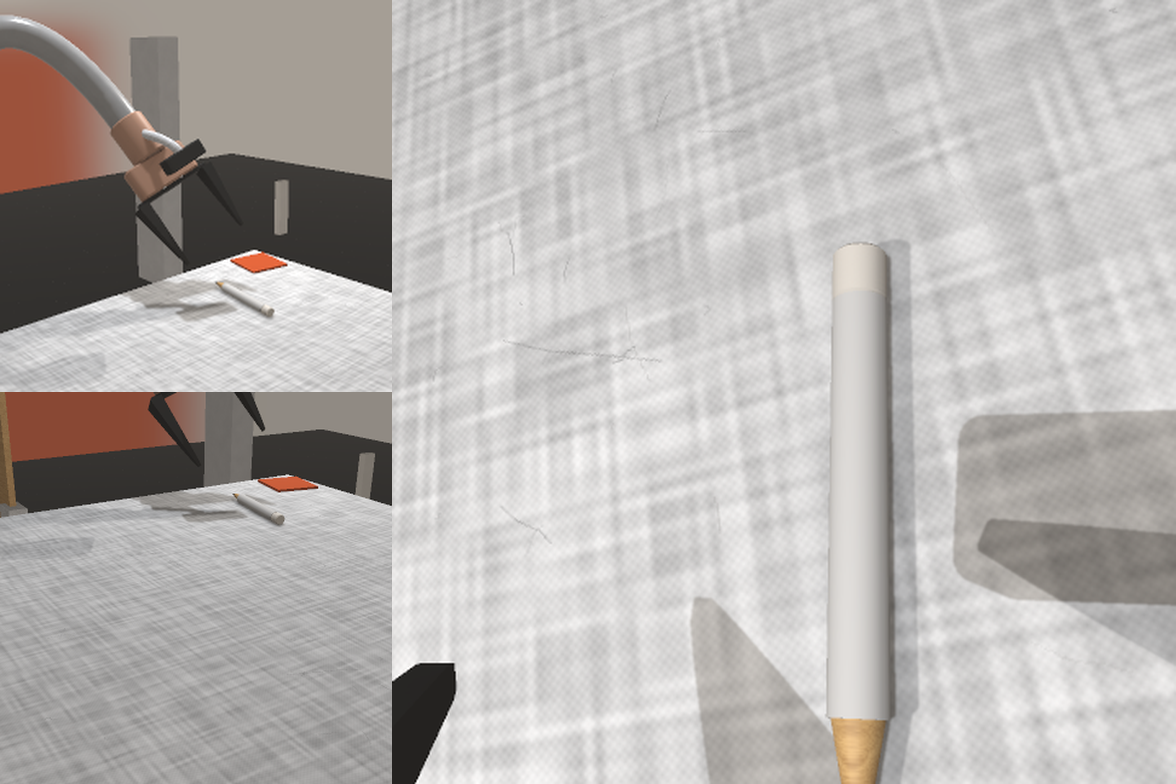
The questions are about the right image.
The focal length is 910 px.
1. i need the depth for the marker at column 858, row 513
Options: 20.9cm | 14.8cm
20.9cm
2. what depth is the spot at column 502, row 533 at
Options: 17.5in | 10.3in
10.3in
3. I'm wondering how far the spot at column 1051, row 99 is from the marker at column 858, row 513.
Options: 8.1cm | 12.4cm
12.4cm
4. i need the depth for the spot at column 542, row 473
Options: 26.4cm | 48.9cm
26.4cm
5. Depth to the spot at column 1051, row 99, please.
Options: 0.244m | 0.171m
0.244m
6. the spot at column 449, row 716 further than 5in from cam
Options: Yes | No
Yes
